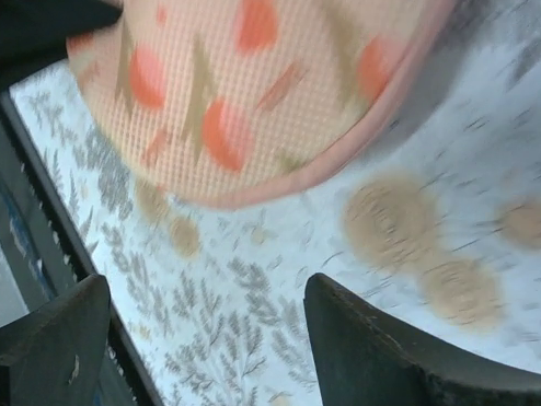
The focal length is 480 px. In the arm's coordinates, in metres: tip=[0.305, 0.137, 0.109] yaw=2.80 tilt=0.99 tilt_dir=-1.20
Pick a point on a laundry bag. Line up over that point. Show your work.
Laundry bag: at (244, 79)
Where the gripper would land: (368, 234)
Error right in the image ≈ -0.019 m
Error up in the image ≈ 0.066 m
Image right, in the arm's axes = (cos(yaw), sin(yaw)) = (cos(2.80), sin(2.80)) = (-0.942, 0.335)
Image up, in the arm's axes = (-sin(yaw), cos(yaw)) = (-0.335, -0.942)
Move = error right · image right + error up · image up = -0.019 · (-0.942, 0.335) + 0.066 · (-0.335, -0.942) = (-0.004, -0.069) m
Goal = tip + move = (0.305, 0.137) + (-0.004, -0.069) = (0.301, 0.068) m
Length of the move = √((-0.004)² + (-0.069)²) = 0.069 m
Lined up to begin with (within 0.02 m)? 0.069 ≥ 0.02, so no
